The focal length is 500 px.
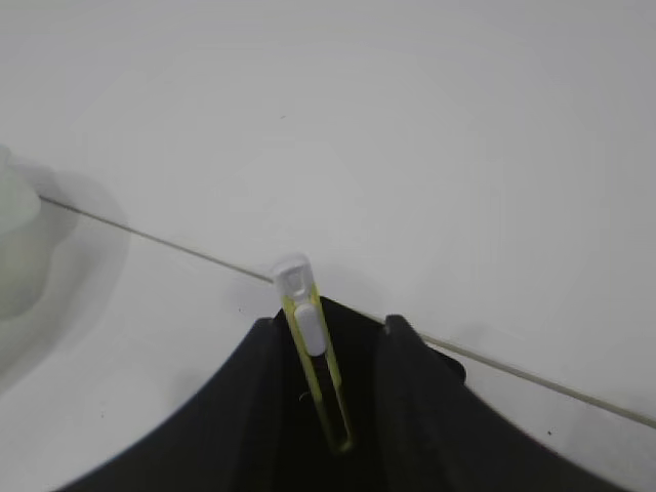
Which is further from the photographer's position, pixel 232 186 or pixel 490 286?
pixel 232 186

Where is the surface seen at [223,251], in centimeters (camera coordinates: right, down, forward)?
(-7.3, 1.8, 34.9)

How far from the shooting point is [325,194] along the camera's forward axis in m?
0.388

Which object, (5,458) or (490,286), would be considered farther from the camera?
(490,286)

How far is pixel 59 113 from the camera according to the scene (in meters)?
0.474

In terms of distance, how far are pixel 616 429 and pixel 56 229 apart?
0.377 metres

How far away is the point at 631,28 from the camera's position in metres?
0.566

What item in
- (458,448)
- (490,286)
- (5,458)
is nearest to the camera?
(458,448)

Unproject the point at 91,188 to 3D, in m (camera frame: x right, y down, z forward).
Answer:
(-0.188, -0.030, 0.401)

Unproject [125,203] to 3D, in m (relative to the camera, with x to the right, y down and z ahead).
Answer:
(-0.156, -0.017, 0.387)

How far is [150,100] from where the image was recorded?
485 mm

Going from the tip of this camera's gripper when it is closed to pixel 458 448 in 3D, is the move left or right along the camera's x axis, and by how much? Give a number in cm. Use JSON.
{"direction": "right", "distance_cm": 1.9}

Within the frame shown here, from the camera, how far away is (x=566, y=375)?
279 mm

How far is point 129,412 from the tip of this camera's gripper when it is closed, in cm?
19.7

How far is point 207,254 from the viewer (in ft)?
1.143

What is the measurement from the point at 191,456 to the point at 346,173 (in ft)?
1.136

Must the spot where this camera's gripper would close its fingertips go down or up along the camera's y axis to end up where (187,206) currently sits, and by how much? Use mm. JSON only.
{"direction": "up", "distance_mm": 40}

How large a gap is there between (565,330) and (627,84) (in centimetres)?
31.0

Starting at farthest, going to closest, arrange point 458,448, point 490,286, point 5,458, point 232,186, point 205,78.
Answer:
1. point 205,78
2. point 232,186
3. point 490,286
4. point 5,458
5. point 458,448

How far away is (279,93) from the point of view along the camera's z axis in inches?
19.20

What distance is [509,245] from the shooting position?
34.7 centimetres

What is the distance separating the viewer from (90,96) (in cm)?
49.2

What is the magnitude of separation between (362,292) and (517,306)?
0.095 meters

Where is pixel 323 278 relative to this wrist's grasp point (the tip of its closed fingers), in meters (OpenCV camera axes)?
(-0.003, 0.009, 0.208)

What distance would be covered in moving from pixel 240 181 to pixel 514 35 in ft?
1.183

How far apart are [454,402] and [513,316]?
0.799ft

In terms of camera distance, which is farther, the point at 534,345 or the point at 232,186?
the point at 232,186
